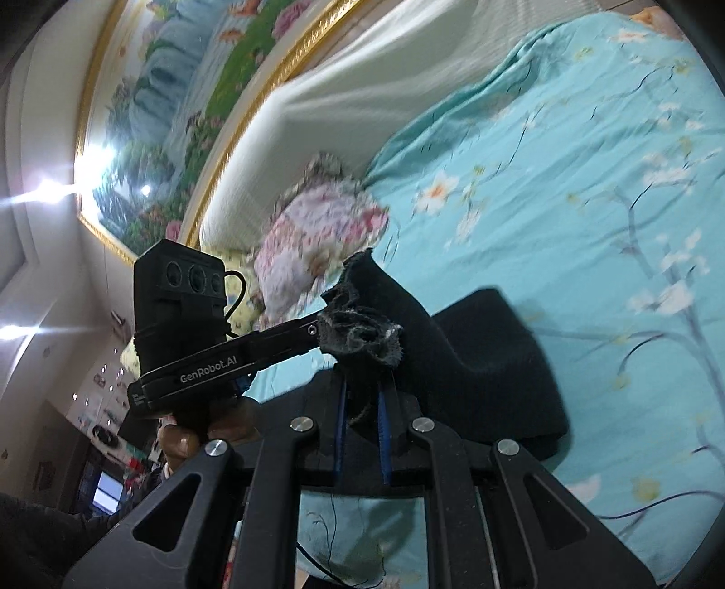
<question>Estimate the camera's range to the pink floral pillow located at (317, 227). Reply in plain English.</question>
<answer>From the lens, the pink floral pillow located at (317, 227) is about 60.6 cm away.</answer>
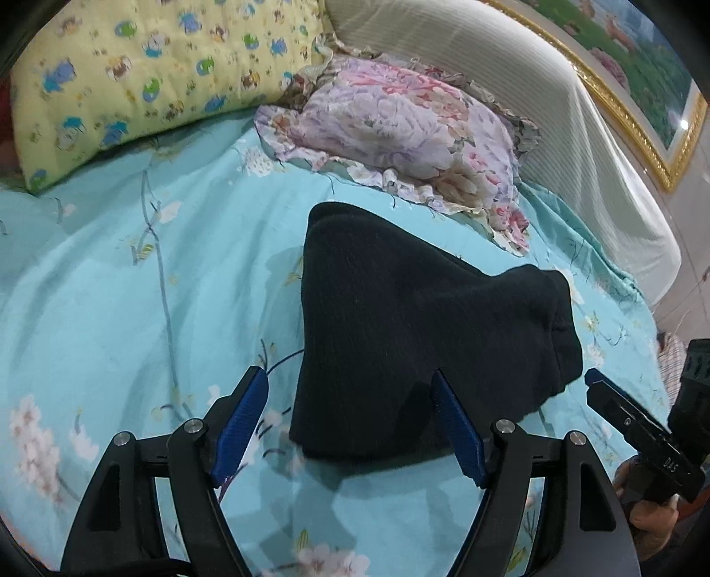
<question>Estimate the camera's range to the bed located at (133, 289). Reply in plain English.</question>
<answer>From the lens, the bed located at (133, 289) is about 14.4 cm away.</answer>
